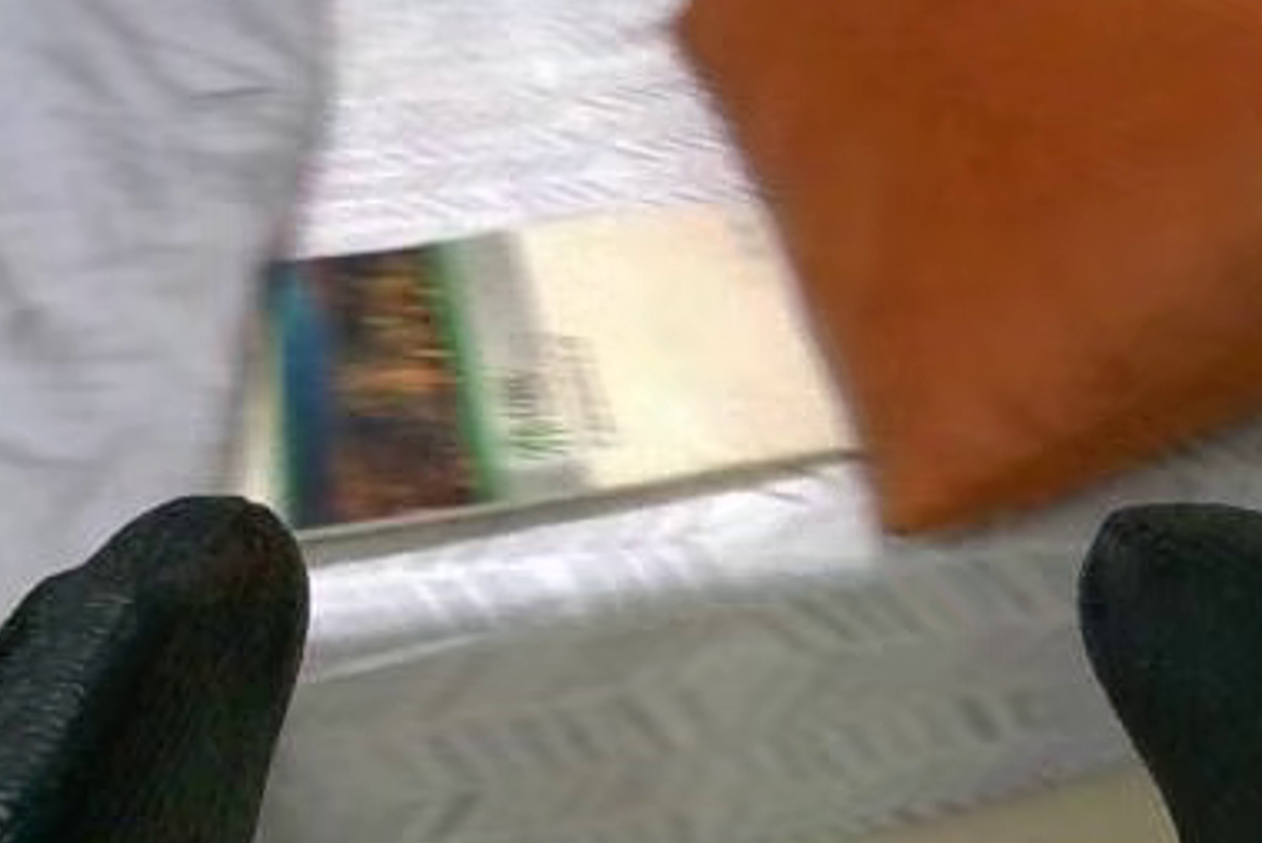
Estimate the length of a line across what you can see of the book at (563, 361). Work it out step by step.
Real size ≈ 24.6 cm
Edge pixels: (247, 408), (803, 326)
Apparent size = √((803 − 247)² + (408 − 326)²) = 562 px
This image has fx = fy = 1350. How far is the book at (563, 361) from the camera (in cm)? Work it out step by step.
Distance = focal length × real size / apparent size = 1350 × 24.6 / 562 = 59.1 cm
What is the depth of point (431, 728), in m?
0.529
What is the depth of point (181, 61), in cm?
81.6
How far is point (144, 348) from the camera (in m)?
0.574
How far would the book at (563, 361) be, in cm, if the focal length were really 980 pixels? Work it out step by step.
Distance = focal length × real size / apparent size = 980 × 24.6 / 562 = 42.9 cm
